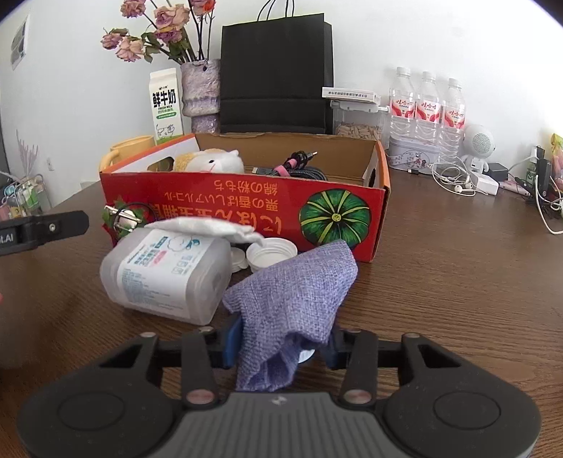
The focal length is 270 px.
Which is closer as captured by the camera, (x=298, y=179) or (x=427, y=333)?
(x=427, y=333)

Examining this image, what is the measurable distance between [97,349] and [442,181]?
22.53 inches

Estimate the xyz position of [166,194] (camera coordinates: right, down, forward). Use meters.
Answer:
(-0.118, -0.037, 0.256)

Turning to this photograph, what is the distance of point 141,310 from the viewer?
0.168m

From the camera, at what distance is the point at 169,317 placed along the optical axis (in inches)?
6.48

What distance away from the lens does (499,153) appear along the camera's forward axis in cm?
49.9

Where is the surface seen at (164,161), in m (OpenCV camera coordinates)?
(-0.186, -0.111, 0.390)

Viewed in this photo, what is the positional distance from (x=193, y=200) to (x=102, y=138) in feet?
3.291

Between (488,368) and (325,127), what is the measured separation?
0.522m

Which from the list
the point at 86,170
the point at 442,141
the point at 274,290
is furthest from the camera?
the point at 86,170

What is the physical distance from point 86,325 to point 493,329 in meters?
0.325

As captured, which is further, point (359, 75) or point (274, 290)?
point (359, 75)

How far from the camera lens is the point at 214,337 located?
0.299ft

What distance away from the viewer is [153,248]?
171mm

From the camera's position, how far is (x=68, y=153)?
1021mm

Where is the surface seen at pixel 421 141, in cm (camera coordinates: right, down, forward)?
(29.6, -19.3, 49.4)

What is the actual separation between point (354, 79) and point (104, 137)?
96.7cm

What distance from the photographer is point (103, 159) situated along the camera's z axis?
0.401m

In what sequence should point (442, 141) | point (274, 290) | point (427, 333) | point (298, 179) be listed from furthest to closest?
point (442, 141)
point (298, 179)
point (427, 333)
point (274, 290)

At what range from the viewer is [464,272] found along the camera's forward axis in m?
0.215

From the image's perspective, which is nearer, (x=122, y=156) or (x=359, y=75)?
(x=122, y=156)

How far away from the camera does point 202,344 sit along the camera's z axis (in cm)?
7.9

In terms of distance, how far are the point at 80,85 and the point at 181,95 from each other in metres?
0.729
